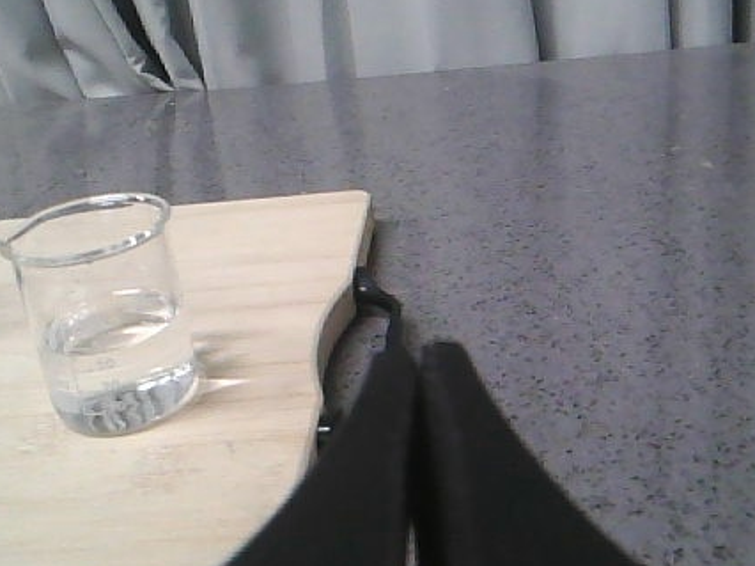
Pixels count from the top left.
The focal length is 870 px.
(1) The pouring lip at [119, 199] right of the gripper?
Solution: nope
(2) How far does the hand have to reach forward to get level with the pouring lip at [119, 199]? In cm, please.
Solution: 16.5cm from the fingertips.
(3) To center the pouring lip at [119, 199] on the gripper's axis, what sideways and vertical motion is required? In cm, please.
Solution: The gripper should go 9.8cm to the left and 3.7cm down.
